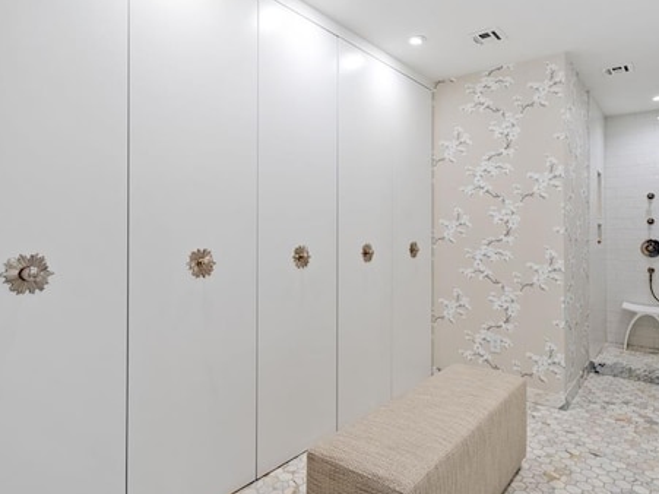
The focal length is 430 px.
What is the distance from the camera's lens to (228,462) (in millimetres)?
2135

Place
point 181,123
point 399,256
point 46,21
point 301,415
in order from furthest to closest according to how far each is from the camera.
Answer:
point 399,256 > point 301,415 > point 181,123 > point 46,21

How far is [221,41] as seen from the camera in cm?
202

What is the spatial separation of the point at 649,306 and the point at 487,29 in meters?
3.51

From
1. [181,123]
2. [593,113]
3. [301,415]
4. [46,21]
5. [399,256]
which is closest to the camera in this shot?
[46,21]

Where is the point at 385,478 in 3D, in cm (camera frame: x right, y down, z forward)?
(19, 78, 146)

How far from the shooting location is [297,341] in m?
2.45

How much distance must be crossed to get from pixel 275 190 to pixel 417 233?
1.53 m

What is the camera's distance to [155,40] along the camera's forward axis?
5.90ft

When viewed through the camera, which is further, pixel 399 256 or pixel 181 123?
pixel 399 256

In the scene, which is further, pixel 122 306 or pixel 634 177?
pixel 634 177

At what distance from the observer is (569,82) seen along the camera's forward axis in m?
3.01

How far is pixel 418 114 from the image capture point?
343cm

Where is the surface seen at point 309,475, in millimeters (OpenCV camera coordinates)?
(-69, 860, 1665)

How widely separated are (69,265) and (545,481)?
2384mm

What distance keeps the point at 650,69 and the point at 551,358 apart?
2378 mm

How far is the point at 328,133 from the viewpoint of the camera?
8.51 feet

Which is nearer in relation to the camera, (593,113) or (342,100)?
(342,100)

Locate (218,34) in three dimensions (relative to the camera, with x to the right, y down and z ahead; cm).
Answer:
(-50, -98, 201)

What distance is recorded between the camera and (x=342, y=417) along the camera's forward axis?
2.78 m

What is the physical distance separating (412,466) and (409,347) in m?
1.91

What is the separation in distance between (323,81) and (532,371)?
2.55 meters

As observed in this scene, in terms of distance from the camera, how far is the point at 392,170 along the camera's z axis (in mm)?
3149
